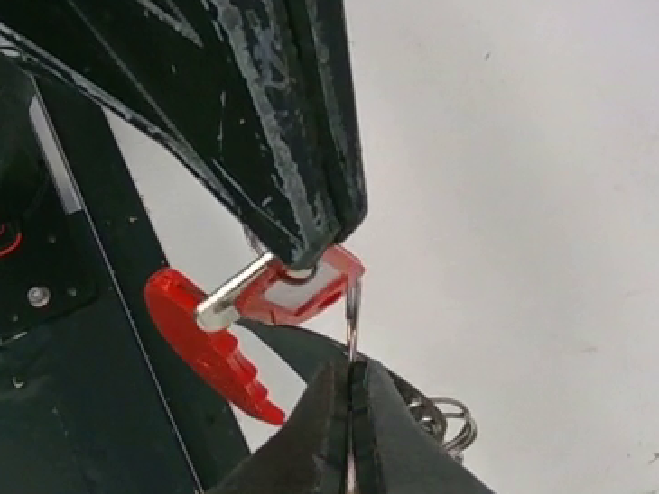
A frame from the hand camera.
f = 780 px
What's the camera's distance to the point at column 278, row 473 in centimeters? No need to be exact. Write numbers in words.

nine centimetres

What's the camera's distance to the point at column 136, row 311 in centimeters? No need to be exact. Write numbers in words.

fifty-two centimetres

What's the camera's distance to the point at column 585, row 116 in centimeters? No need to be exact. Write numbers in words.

fifty-seven centimetres

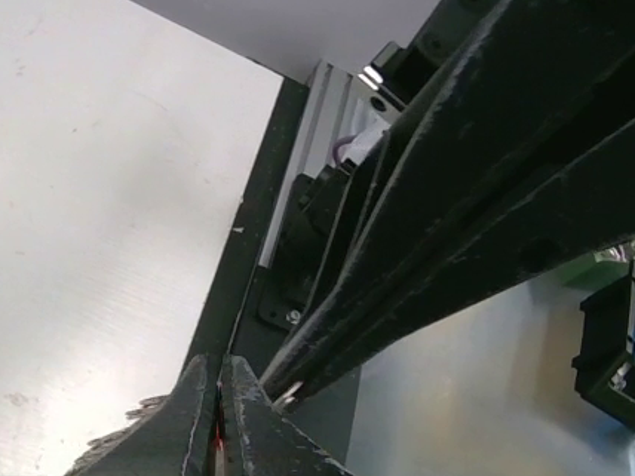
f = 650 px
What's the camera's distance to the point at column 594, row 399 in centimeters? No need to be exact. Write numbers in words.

seventy-three centimetres

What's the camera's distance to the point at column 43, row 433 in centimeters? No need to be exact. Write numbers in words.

forty-six centimetres

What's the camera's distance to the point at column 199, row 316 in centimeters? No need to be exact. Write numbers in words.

fifty-eight centimetres

